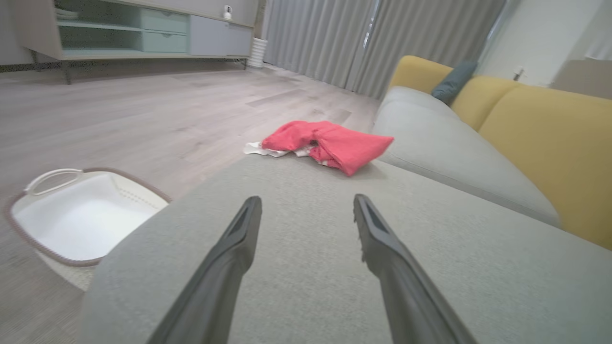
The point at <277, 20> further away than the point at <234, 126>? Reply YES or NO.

YES

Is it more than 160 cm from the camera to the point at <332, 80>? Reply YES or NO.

YES

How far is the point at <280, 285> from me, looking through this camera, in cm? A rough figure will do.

22

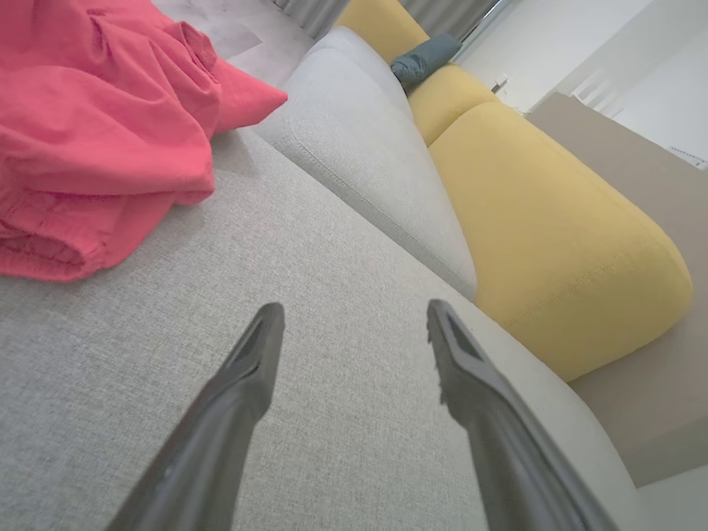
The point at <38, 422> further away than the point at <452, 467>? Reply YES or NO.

NO

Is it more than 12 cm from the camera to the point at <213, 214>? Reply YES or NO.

YES

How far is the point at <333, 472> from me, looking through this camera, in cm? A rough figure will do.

20

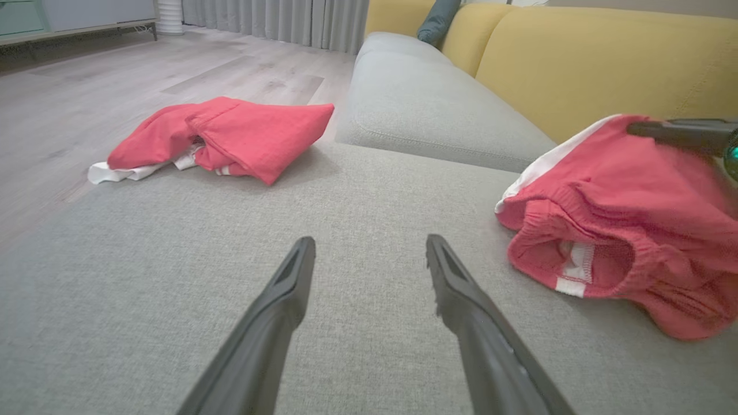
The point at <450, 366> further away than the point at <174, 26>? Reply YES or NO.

NO

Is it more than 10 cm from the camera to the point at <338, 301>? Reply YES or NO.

YES

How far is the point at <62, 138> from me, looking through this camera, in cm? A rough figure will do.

96

